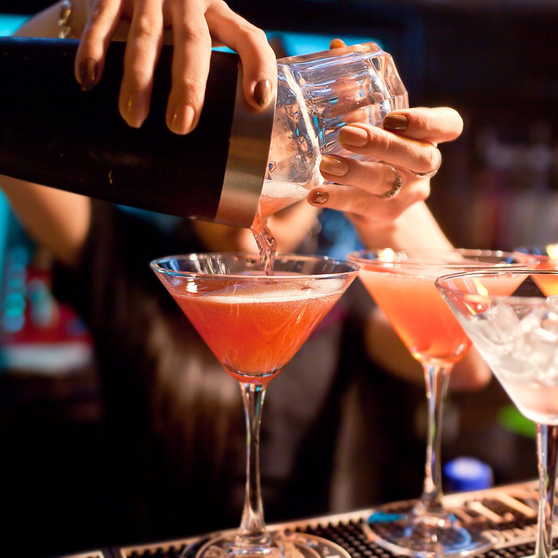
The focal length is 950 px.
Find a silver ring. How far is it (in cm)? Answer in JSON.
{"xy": [395, 187], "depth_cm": 52.2}
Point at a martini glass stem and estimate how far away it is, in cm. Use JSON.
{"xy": [253, 486], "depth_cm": 50.9}
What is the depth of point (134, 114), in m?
0.442
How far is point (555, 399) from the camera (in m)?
0.439
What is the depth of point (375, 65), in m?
0.491
